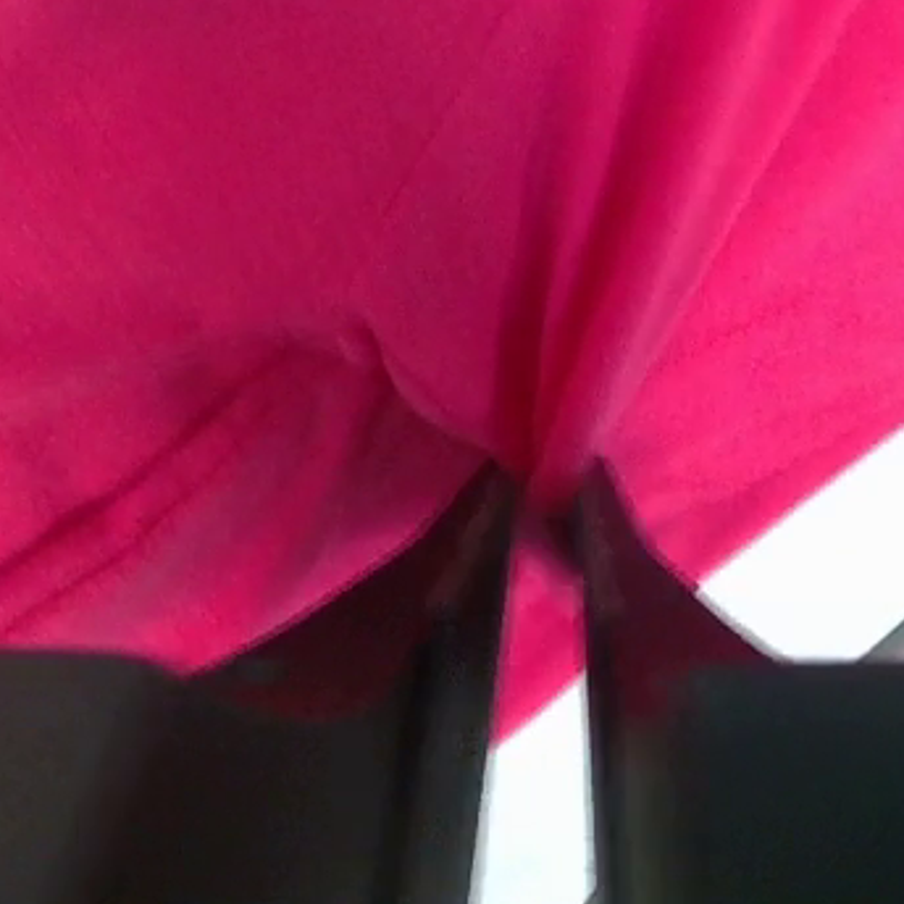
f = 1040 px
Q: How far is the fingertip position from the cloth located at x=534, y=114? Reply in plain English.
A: Distance from the fingertips to the cloth located at x=534, y=114: 5.2cm.
